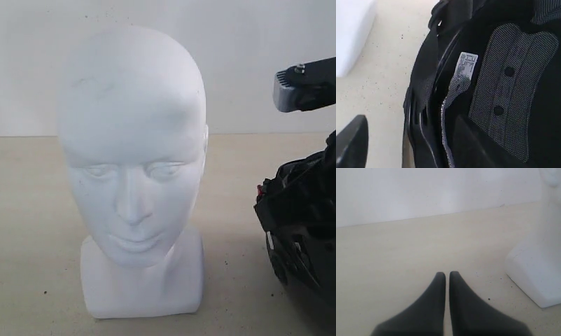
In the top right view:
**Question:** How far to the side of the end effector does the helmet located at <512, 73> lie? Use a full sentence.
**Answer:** The off-center distance of the helmet located at <512, 73> from the gripper centerline is 12.7 cm to the right.

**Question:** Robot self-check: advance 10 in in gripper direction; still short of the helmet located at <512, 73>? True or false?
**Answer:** False

